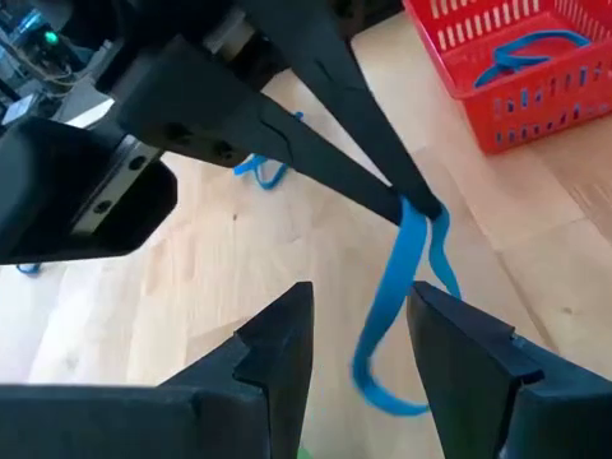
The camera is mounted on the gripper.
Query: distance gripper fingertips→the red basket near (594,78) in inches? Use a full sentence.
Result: From the fingertips, the distance to the red basket comes to 7.3 inches.
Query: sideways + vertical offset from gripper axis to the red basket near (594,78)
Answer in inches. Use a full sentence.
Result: The alignment correction needed for the red basket near (594,78) in the end effector's frame is 4.9 inches right and 2.3 inches up.
